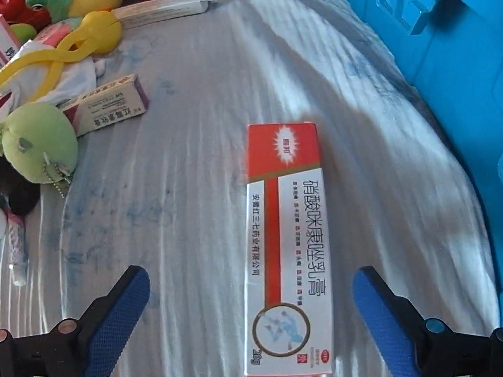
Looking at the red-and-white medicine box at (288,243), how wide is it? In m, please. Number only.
0.039

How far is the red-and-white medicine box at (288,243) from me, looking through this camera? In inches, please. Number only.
5.0

